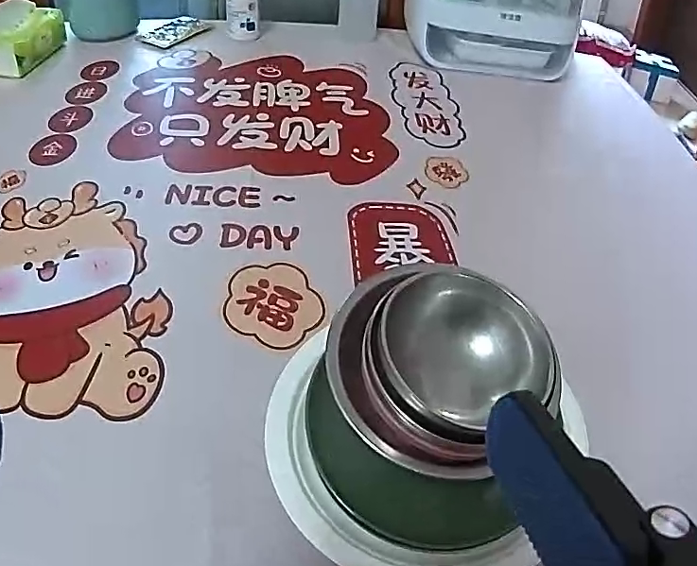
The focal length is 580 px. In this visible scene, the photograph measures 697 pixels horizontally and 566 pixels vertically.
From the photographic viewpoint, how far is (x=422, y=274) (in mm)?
358

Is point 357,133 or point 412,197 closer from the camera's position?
point 412,197

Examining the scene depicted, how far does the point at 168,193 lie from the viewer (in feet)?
1.79

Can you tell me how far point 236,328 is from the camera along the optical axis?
44.3 centimetres

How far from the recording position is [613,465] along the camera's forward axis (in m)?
0.39

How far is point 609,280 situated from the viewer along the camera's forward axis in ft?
1.74

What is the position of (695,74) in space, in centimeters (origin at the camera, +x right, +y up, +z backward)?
(199.9, 107.5, -268.4)

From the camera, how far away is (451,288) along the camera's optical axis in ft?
1.17

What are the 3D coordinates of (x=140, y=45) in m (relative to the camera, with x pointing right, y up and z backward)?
(-0.304, 0.356, -0.779)

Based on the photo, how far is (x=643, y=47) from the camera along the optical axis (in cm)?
295.8

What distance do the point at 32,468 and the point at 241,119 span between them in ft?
1.51

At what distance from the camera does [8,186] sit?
525mm

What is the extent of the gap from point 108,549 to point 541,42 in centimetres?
80.1

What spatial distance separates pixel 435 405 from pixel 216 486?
0.15 m

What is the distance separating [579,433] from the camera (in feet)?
1.28

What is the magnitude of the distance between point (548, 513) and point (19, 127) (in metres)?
0.70

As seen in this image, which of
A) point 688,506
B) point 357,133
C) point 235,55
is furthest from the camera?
point 235,55

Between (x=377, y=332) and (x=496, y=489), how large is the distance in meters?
0.12

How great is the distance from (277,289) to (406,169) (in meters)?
0.22

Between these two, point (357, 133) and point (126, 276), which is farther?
point (357, 133)

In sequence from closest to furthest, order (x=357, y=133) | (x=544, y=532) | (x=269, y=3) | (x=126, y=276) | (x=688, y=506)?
(x=544, y=532) → (x=688, y=506) → (x=126, y=276) → (x=357, y=133) → (x=269, y=3)

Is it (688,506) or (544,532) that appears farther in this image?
(688,506)

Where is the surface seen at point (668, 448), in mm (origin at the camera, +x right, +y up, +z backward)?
(262, -135, -406)
